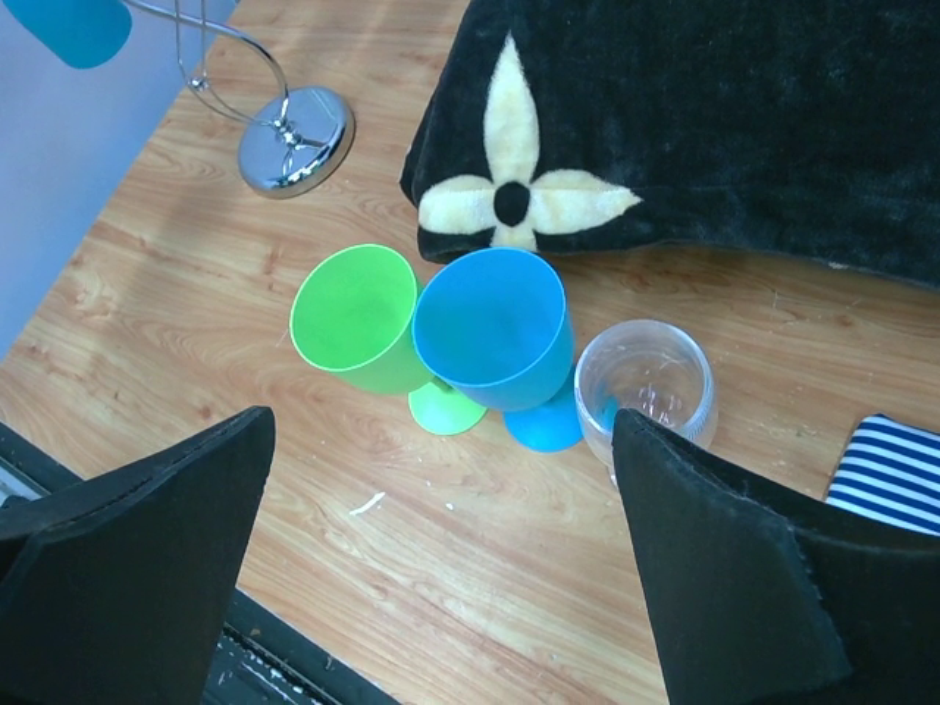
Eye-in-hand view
L/R offset to the striped cloth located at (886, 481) from the tips in cm?
Answer:
26.2 centimeters to the right
What's the distance from my viewpoint to the striped cloth in cm?
Answer:
34.3 centimeters
How far off are the gripper fingertips from the blue cup located at (491, 329) in cm?
Answer:
22.2 centimeters
How far do the fingertips need to slide left or right to match up with the green cup located at (357, 301) in cm?
Answer:
6.6 centimeters to the left
Along the approach vector, what's the offset from the TCP to the green cup located at (357, 301) in cm?
Answer:
18.9 centimeters
